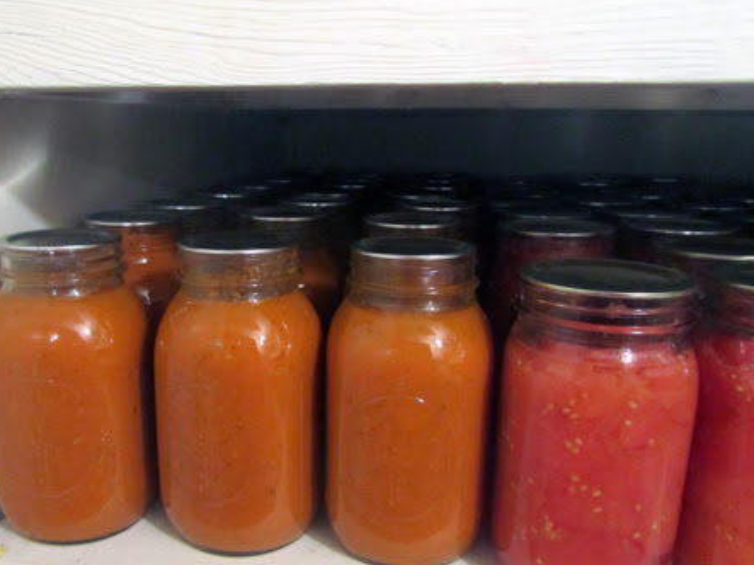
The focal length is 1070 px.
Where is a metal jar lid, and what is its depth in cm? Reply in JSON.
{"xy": [610, 295], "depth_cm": 50.4}
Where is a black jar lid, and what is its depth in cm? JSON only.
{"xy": [608, 279], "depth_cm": 52.7}
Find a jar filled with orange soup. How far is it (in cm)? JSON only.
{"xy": [409, 402], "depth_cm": 55.0}
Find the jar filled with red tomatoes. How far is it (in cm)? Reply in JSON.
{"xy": [594, 429], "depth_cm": 52.0}
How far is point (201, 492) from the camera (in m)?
0.58
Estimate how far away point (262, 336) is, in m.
0.56
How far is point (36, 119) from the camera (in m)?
0.65
